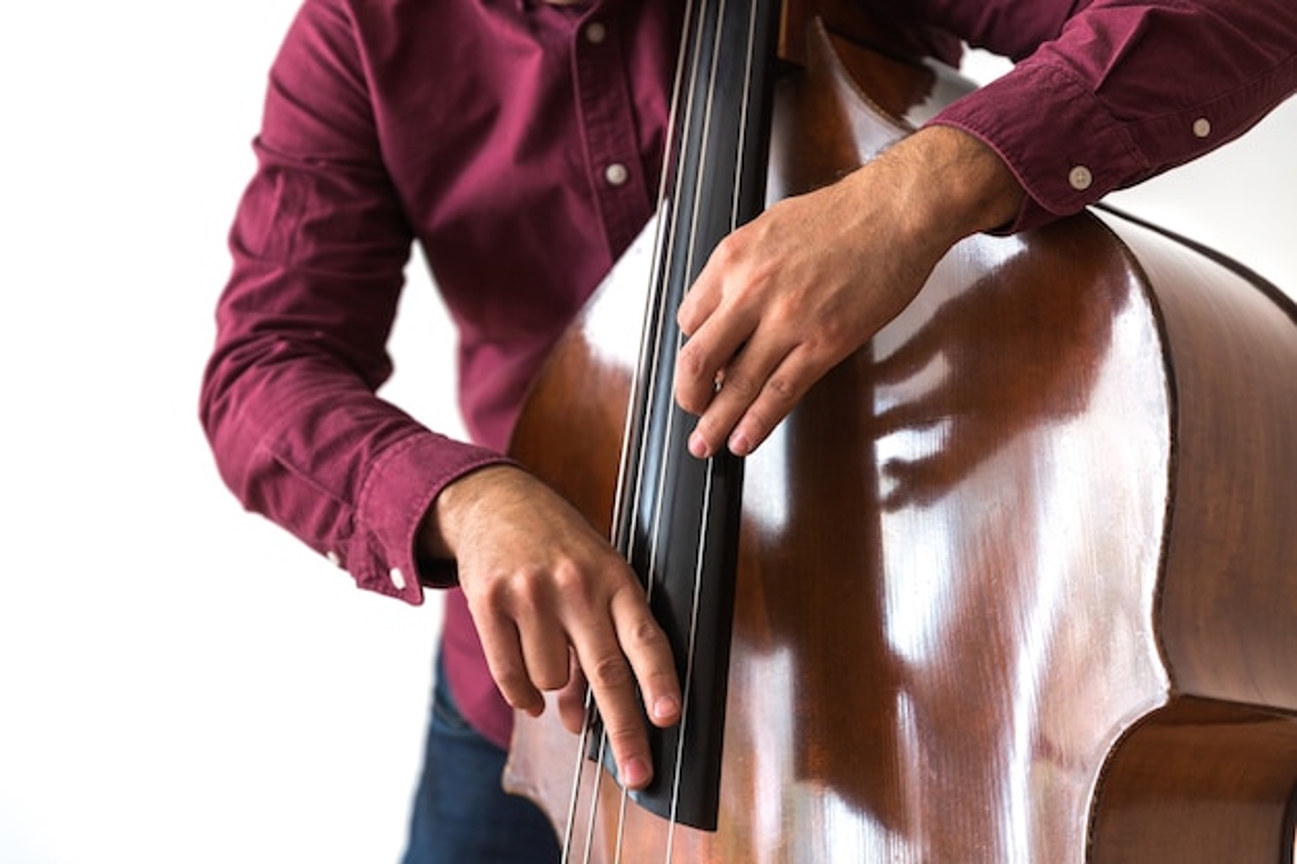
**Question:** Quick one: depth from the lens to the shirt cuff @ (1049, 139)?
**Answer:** 111.5 cm

